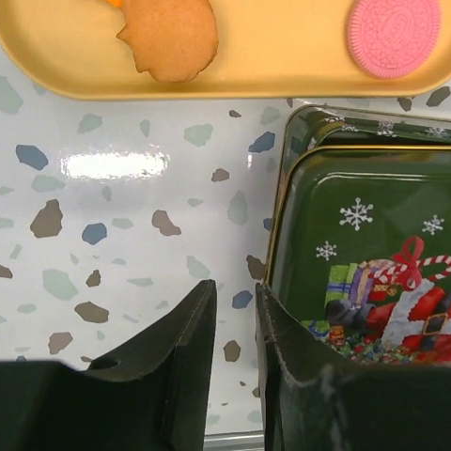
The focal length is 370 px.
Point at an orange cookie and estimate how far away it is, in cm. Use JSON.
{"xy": [170, 35], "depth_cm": 15.4}
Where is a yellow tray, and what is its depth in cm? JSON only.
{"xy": [281, 49], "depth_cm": 17.6}
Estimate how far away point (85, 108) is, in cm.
18.1
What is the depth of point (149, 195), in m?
0.204
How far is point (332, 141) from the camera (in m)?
0.153
